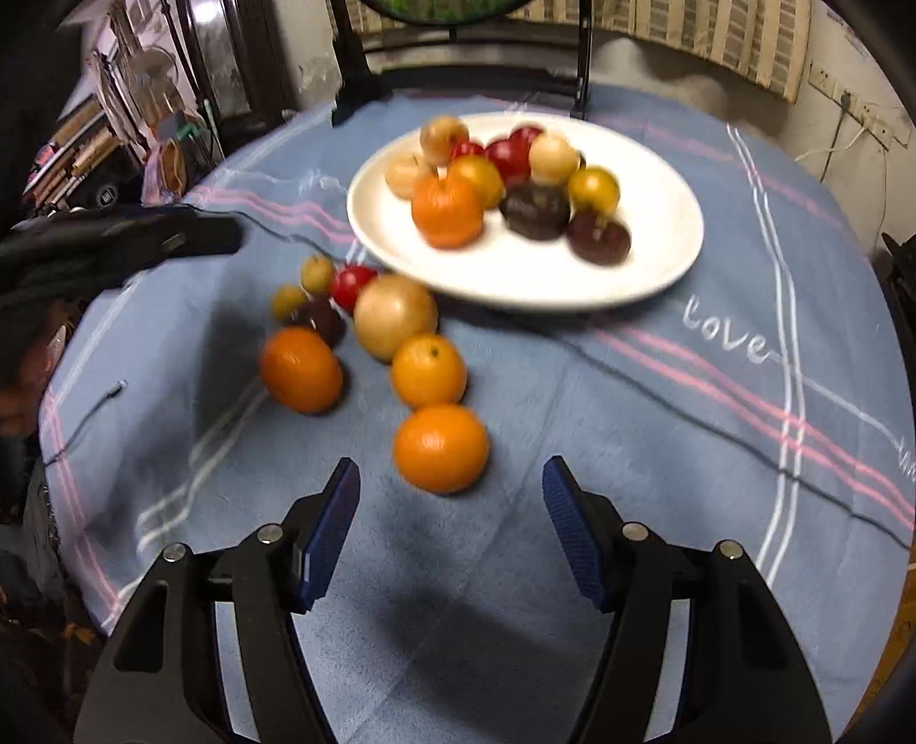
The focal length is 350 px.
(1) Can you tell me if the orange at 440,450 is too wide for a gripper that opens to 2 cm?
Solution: yes
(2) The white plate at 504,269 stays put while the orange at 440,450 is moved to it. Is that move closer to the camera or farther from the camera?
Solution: farther
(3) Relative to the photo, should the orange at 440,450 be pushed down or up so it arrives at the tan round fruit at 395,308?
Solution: up
